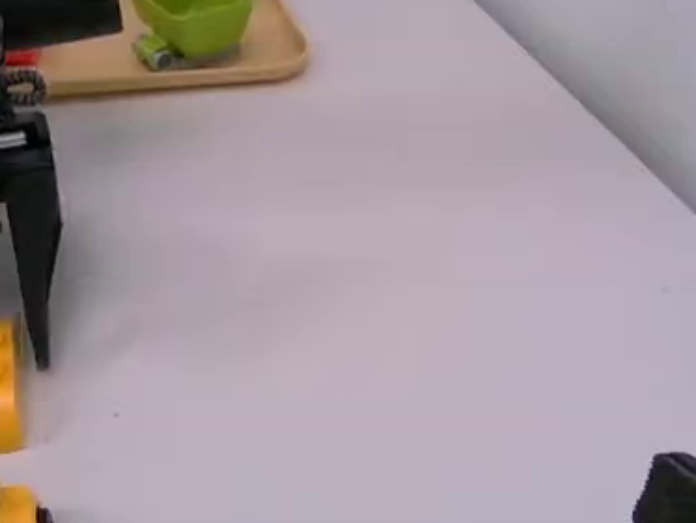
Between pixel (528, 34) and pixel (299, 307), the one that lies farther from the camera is pixel (528, 34).
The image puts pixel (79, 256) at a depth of 14.1 inches.
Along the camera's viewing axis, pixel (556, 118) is 20.1 inches out.
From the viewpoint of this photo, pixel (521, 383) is 13.2 inches away.
